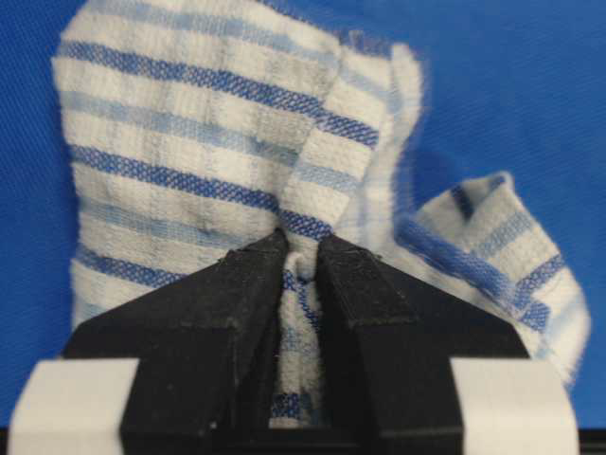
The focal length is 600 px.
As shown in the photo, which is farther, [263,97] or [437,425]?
[263,97]

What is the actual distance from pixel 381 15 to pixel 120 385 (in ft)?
0.42

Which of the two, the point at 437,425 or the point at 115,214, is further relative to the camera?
the point at 115,214

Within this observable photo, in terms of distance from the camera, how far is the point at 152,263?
151 mm

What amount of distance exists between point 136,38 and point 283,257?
0.219ft

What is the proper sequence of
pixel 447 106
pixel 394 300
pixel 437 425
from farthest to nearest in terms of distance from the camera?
1. pixel 447 106
2. pixel 394 300
3. pixel 437 425

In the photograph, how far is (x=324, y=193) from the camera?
0.14 metres

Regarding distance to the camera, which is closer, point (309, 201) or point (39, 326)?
point (309, 201)

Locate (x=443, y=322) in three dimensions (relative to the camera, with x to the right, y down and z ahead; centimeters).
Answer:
(2.4, 1.6, 9.4)

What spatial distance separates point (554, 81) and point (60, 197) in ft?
0.46

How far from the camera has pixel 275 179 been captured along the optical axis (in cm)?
14.7

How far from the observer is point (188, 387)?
0.255ft

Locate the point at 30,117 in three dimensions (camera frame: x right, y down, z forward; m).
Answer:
(-0.070, -0.029, 0.161)

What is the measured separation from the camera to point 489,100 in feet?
0.54

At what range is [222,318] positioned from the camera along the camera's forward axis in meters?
0.10

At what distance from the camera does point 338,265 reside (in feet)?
0.42

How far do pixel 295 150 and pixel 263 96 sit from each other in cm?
1.6

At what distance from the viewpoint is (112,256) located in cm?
15.3

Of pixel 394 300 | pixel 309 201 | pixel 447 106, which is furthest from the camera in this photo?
pixel 447 106

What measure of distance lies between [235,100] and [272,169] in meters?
0.02

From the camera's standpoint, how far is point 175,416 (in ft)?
0.24

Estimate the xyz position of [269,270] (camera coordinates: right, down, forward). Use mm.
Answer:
(-5, 10, 122)

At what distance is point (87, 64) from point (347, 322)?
99 mm
